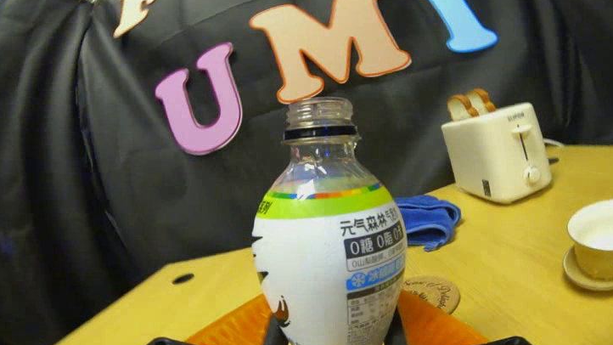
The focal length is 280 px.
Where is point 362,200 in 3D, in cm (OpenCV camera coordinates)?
(1.8, 1.0, 8.5)

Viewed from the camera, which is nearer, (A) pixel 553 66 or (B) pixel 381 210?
(B) pixel 381 210

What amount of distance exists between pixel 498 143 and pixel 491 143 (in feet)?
0.044

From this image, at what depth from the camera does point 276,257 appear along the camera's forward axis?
0.084m

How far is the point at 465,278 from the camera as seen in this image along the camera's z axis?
0.232m

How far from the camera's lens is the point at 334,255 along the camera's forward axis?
7.7cm

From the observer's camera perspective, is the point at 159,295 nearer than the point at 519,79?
Yes

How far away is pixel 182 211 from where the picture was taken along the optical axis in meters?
0.716

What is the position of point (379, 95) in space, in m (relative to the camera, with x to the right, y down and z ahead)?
(0.183, -0.224, 0.650)

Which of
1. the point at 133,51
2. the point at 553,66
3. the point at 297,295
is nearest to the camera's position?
the point at 297,295

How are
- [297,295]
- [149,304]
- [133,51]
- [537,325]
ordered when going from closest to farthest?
[297,295] → [537,325] → [149,304] → [133,51]

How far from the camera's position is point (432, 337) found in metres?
0.076

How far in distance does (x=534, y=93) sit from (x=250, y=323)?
2.907 ft

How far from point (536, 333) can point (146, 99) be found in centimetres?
98.7

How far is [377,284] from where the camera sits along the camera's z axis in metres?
0.080

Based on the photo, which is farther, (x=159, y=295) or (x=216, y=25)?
(x=216, y=25)

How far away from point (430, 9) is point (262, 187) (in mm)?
753

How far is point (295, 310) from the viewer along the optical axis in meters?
0.084

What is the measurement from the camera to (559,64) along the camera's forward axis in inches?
20.31

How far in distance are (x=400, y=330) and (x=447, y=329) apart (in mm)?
19

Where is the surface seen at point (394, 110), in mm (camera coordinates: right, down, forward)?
(222, -180, 653)

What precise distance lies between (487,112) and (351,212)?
1.575 ft

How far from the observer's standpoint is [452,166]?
53.2 cm
